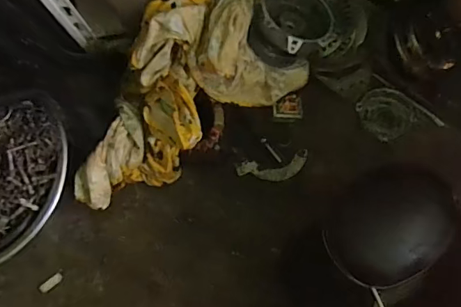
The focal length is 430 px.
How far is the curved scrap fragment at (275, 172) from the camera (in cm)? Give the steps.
Edge pixels: (236, 171), (307, 158)
Real size ≈ 11.7 cm
Size in the image = √((307 - 236)² + (171 - 158)²) = 72 px
Distance from the camera = focal length · real size / size in the image = 430 · 11.7 / 72 = 69.9 cm
